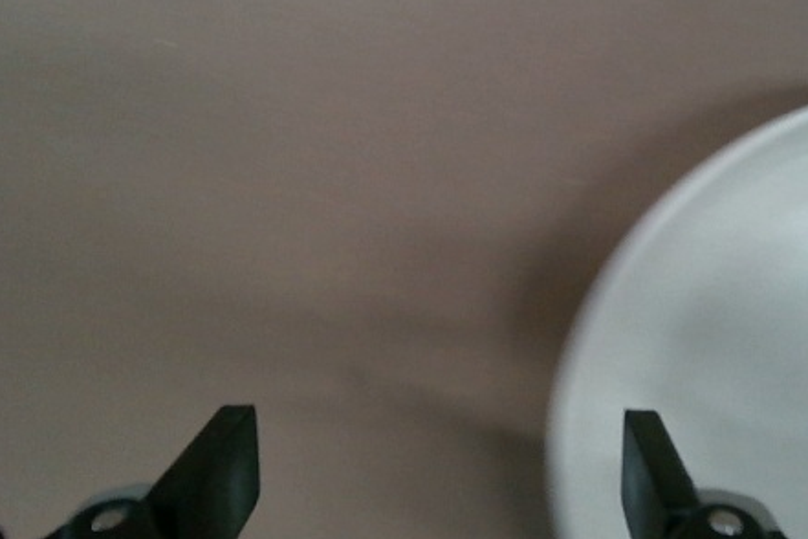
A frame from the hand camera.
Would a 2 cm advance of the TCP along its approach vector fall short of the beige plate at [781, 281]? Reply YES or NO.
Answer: YES
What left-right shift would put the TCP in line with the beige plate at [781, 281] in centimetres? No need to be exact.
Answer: 9 cm to the right
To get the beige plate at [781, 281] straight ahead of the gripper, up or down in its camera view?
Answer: Up
